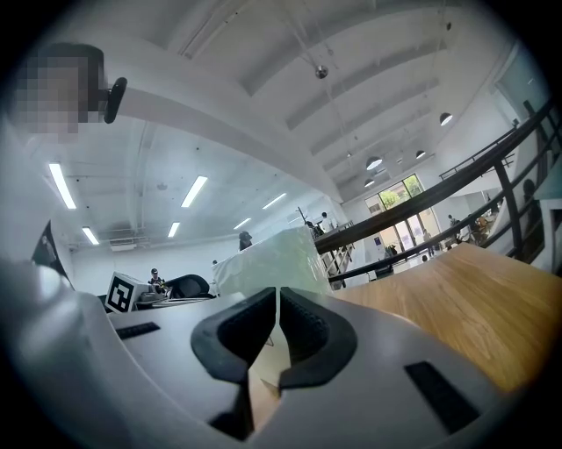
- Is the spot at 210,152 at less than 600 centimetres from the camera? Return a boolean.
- true
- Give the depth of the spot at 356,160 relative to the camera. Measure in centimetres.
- 515.8 centimetres
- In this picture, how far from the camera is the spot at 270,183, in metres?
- 5.397 metres
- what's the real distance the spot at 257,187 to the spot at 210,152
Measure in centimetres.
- 259.5 centimetres
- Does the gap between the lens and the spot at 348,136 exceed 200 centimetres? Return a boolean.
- true
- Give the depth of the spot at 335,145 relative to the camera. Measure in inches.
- 159.4 inches
